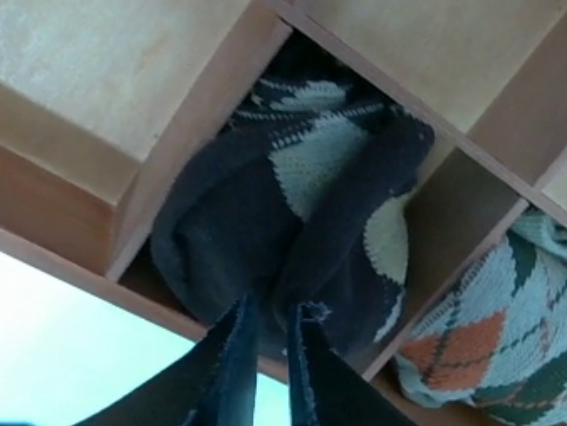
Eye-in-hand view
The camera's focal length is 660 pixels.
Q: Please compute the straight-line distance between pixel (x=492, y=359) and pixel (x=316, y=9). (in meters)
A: Around 0.120 m.
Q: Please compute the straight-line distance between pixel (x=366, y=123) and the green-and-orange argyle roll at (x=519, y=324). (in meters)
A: Around 0.083 m.
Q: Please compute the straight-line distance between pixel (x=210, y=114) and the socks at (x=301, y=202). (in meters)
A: Around 0.032 m.
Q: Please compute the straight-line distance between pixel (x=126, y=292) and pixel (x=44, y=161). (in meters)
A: Around 0.057 m.
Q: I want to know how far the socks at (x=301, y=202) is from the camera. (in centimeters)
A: Approximately 15.8 cm.
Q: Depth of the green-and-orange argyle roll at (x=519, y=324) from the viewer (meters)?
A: Estimated at 0.196 m.
